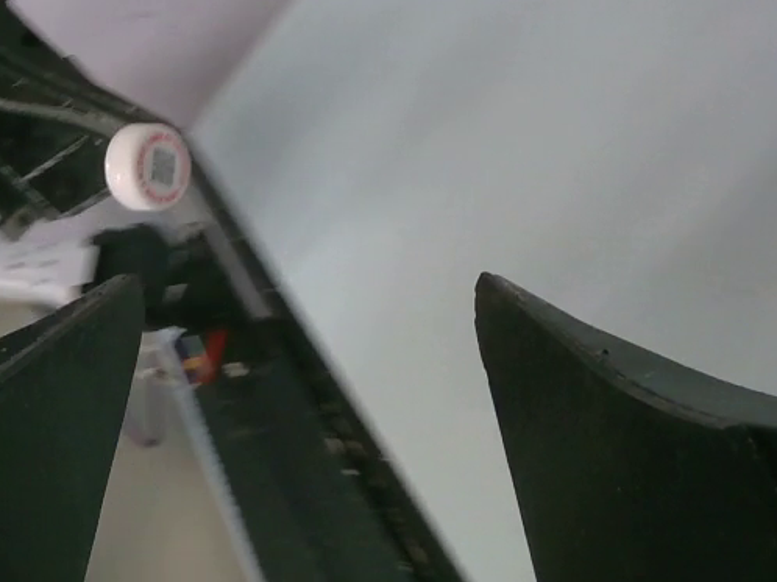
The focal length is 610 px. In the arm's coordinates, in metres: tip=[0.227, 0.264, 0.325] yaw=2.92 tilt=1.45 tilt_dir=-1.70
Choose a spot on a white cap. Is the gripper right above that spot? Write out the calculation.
White cap: at (147, 159)
Where the gripper would land: (630, 446)
Gap right in the picture ≈ -0.065 m
Gap up in the picture ≈ 0.062 m
Picture right, in the arm's axes = (cos(yaw), sin(yaw)) = (cos(2.92), sin(2.92)) = (-0.976, 0.220)
Picture up, in the arm's axes = (-sin(yaw), cos(yaw)) = (-0.220, -0.976)
Move = gap right × picture right + gap up × picture up = -0.065 × (-0.976, 0.220) + 0.062 × (-0.220, -0.976) = (0.050, -0.075) m
Goal = tip + move = (0.227, 0.264) + (0.050, -0.075) = (0.277, 0.189) m
Length of the move = √(0.050² + (-0.075)²) = 0.090 m
Lined up (within 0.02 m)? 0.090 ≥ 0.02, so no
